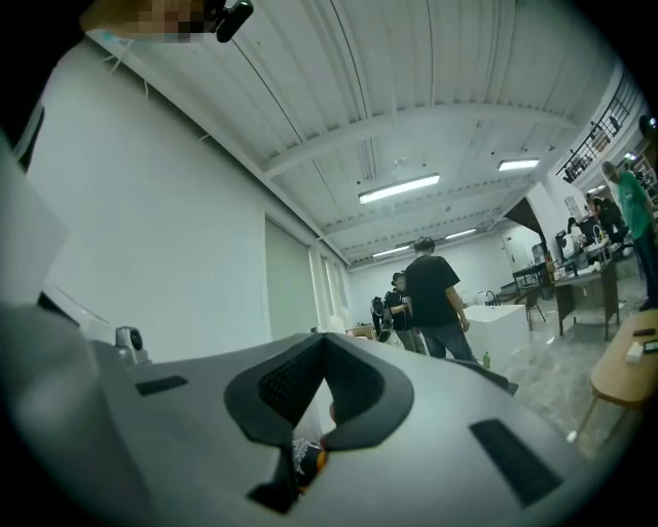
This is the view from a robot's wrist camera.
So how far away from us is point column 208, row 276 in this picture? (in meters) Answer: The photo places point column 208, row 276 at a depth of 0.88 m.
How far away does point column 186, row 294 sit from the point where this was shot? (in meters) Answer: From the viewpoint of this photo, point column 186, row 294 is 0.70 m away.
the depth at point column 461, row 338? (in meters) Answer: Point column 461, row 338 appears at a camera distance of 1.05 m.
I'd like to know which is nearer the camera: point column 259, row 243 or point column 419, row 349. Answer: From the camera's viewpoint, the closer of point column 259, row 243 and point column 419, row 349 is point column 259, row 243.
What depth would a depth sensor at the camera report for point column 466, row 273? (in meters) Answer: In camera coordinates, point column 466, row 273 has a depth of 3.97 m.
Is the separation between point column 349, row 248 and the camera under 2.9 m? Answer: no
